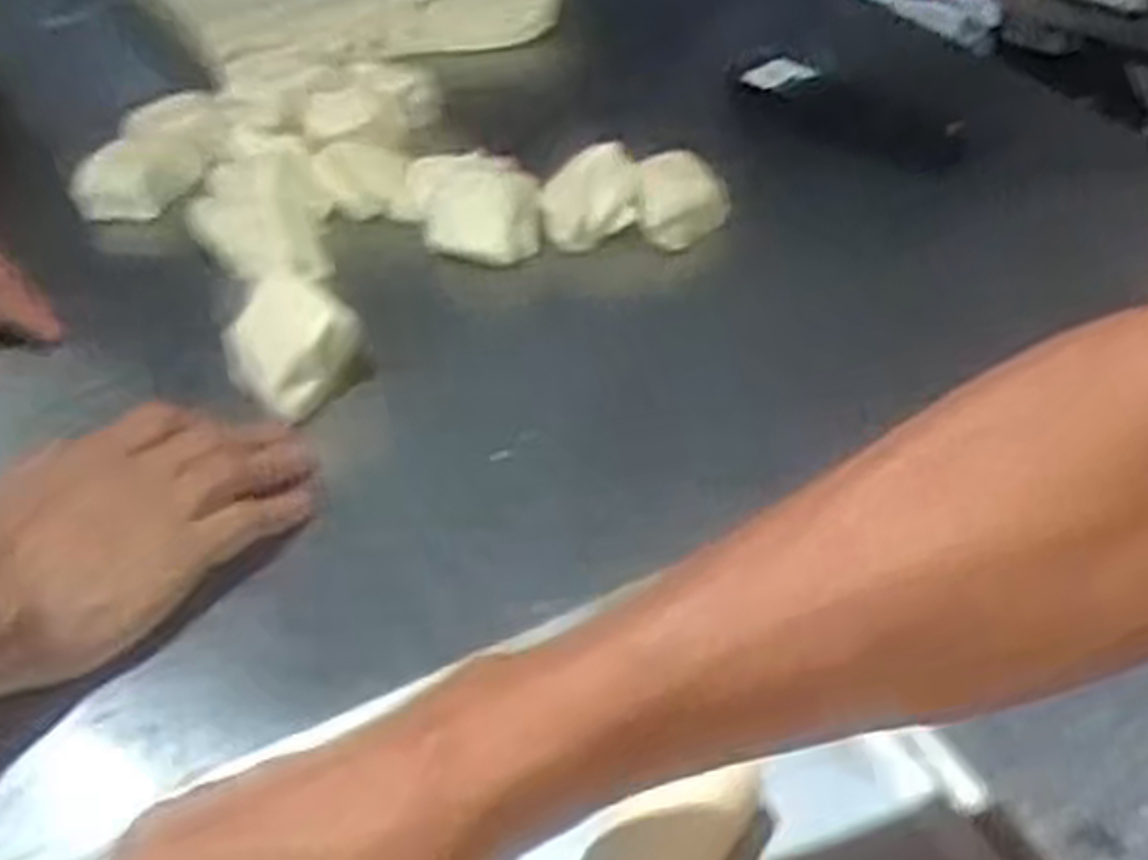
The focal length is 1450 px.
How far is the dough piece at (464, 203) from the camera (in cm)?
84.4
